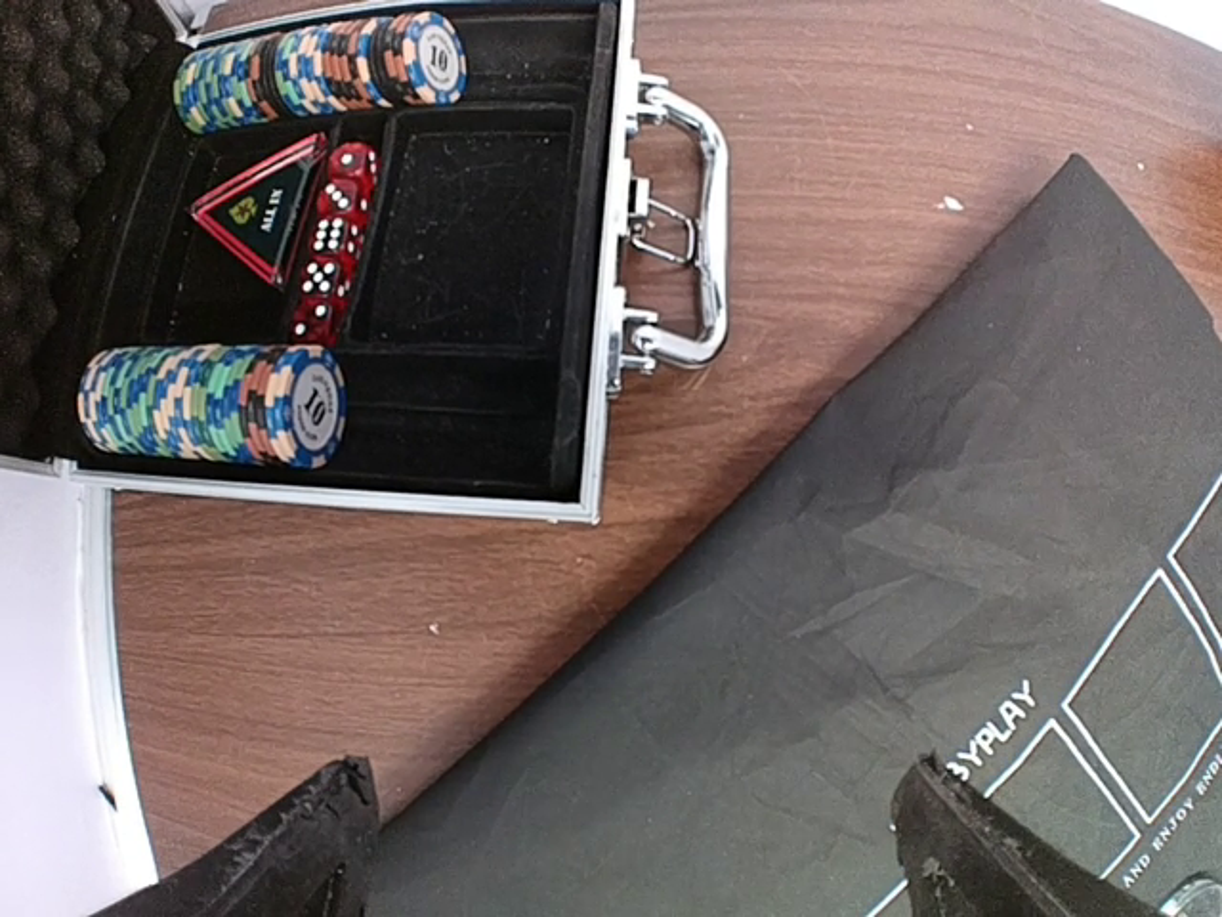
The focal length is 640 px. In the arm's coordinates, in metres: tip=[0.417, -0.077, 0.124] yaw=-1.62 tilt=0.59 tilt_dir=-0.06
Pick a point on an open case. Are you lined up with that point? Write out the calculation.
Open case: at (602, 268)
Spot straight below the gripper: (636, 695)
Gap right in the picture ≈ -0.009 m
Gap up in the picture ≈ 0.128 m
Picture right, in the arm's axes = (cos(yaw), sin(yaw)) = (cos(-1.62), sin(-1.62)) = (-0.049, -0.999)
Picture up, in the arm's axes = (-sin(yaw), cos(yaw)) = (0.999, -0.049)
Move = gap right · picture right + gap up · picture up = -0.009 · (-0.049, -0.999) + 0.128 · (0.999, -0.049) = (0.128, 0.003) m
New position = tip + move = (0.417, -0.077) + (0.128, 0.003) = (0.545, -0.074) m
Length of the move = √(0.128² + 0.003²) = 0.128 m
Lined up (within 0.02 m)? 0.128 ≥ 0.02, so no
